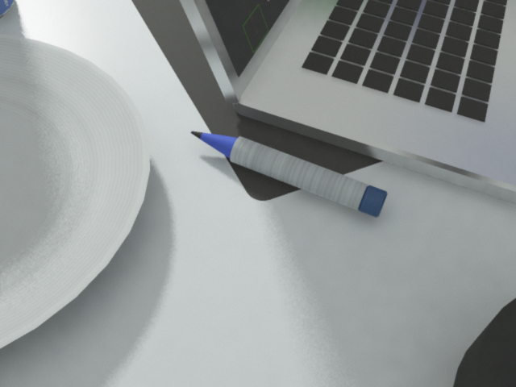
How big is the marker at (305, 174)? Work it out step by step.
Actual size ~ 10.9 cm
Endpoints: (191, 131), (382, 204)
Apparent size = sqrt((382 - 191)**2 + (204 - 131)**2) = 204 px
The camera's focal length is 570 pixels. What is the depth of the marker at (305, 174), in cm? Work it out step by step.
Depth = focal length * actual size / apparent size = 570 * 10.9 / 204 = 30.5 cm
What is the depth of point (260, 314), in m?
0.25
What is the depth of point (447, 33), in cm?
37.7
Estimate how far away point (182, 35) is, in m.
0.38
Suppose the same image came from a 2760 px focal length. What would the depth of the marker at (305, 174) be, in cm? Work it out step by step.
Depth = focal length * actual size / apparent size = 2760 * 10.9 / 204 = 147.5 cm
